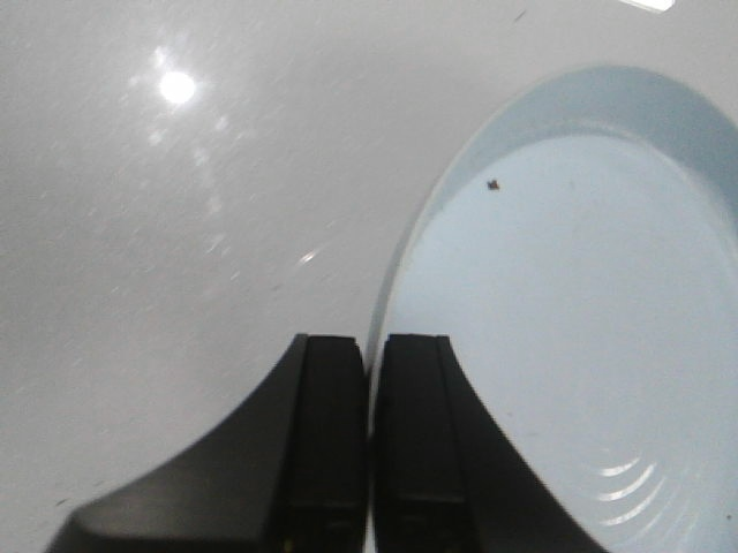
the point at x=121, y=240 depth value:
8 inches
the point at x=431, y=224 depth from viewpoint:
6 inches
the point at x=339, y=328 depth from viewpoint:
8 inches
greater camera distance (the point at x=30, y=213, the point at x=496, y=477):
The point at x=30, y=213
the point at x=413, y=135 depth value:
9 inches
